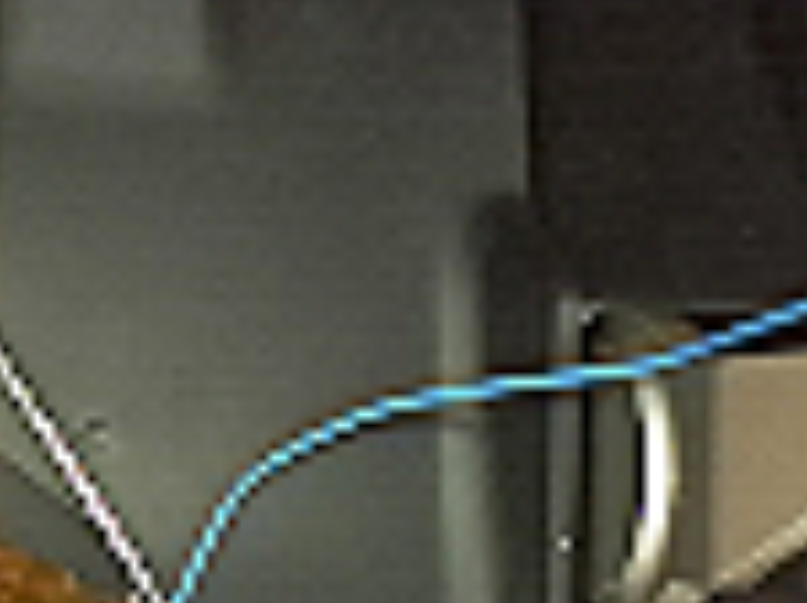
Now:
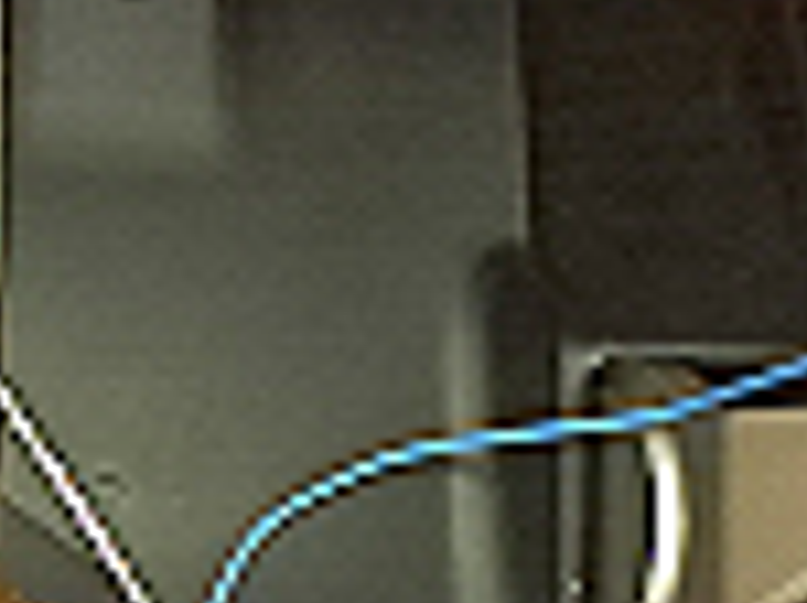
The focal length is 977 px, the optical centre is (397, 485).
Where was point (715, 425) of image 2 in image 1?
[707, 372]
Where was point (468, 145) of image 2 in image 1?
[465, 92]
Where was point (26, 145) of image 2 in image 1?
[8, 91]
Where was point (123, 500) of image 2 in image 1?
[112, 450]
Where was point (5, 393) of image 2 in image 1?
out of view
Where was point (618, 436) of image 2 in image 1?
[610, 388]
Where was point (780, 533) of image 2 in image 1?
[770, 485]
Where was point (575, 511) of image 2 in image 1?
[565, 466]
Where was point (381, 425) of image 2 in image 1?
[374, 374]
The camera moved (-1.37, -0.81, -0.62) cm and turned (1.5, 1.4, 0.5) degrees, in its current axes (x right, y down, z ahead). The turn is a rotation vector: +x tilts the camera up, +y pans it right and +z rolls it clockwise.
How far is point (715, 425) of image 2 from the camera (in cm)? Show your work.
Match in image 1: (707, 372)
Lens distortion: small
With the camera's turn undone = (707, 372) rotated by (-1.5, -1.4, -0.5) degrees = (679, 396)
Parallax in x = 679 - 715 = -36 px
Pixels from centre = 679 - 397 = 282 px
Depth = (focal length · move right - pixels from centre · move ahead) / parallax = (977 · (-1.37) - 282 · (-0.62)) / (-36) = (-1338.49 - (-174.84)) / (-36) = -1163.65 / (-36) = 32.3 cm
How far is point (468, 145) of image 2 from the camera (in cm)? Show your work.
Match in image 1: (465, 92)
Lens distortion: small
With the camera's turn undone = (465, 92) rotated by (-1.5, -1.4, -0.5) degrees = (437, 121)
Parallax in x = 437 - 468 = -31 px
Pixels from centre = 437 - 397 = 40 px
Depth = (focal length · move right - pixels from centre · move ahead) / parallax = (977 · (-1.37) - 40 · (-0.62)) / (-31) = (-1338.49 - (-24.8)) / (-31) = -1313.69 / (-31) = 42.4 cm
